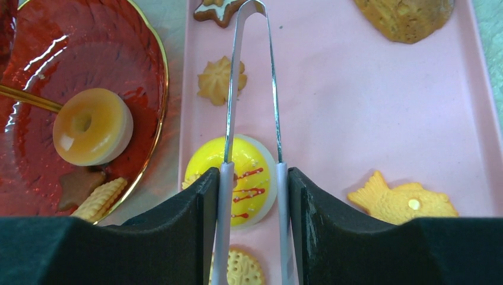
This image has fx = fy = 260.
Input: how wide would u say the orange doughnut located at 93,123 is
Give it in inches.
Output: roughly 2.5 inches
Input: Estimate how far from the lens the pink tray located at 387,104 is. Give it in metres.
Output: roughly 0.188 metres
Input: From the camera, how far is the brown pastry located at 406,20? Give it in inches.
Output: roughly 7.2 inches
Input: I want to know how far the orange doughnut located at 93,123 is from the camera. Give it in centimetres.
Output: roughly 20.8 centimetres
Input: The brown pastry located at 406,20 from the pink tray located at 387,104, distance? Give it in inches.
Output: roughly 2.4 inches
